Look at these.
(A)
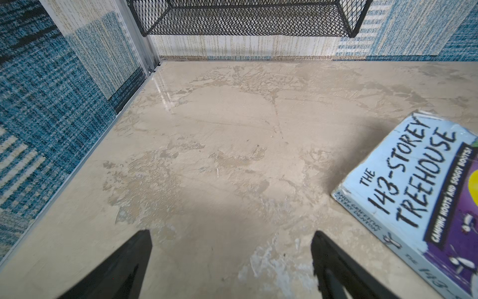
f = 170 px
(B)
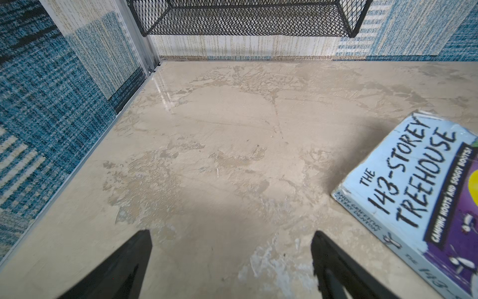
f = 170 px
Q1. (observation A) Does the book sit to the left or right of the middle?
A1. Right

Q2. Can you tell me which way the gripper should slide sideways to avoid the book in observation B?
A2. Left

